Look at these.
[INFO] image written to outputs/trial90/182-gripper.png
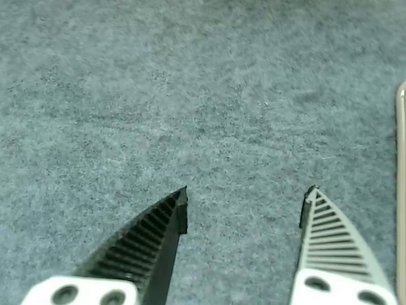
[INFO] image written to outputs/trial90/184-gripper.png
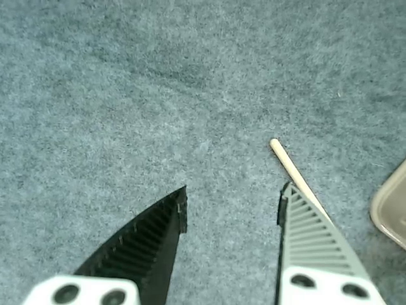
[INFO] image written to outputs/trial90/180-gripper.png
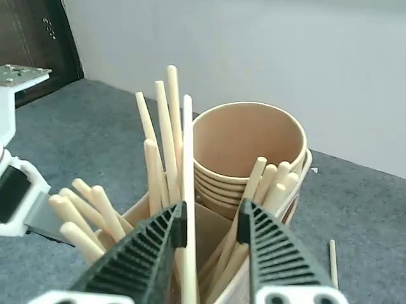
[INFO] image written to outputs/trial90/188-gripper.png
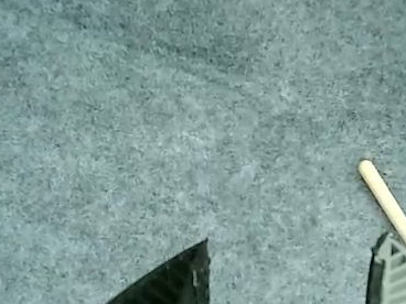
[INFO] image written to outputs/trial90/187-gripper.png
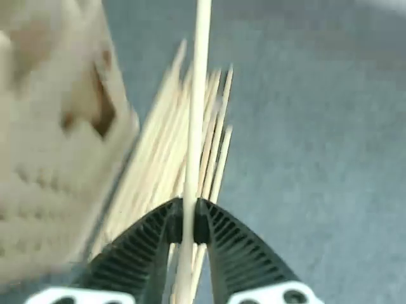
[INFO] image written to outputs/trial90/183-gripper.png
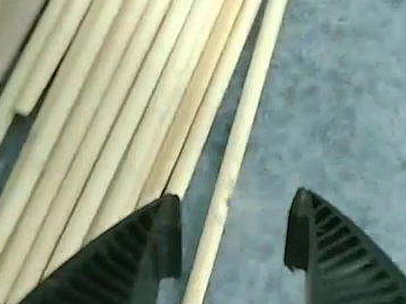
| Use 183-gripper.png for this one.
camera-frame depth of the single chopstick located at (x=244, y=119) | 160 millimeters. |
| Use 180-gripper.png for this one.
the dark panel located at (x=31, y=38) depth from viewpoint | 578 millimeters. |
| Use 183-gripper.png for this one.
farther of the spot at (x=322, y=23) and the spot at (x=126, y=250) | The spot at (x=322, y=23). |
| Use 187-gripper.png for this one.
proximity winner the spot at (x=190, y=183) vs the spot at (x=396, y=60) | The spot at (x=190, y=183). |
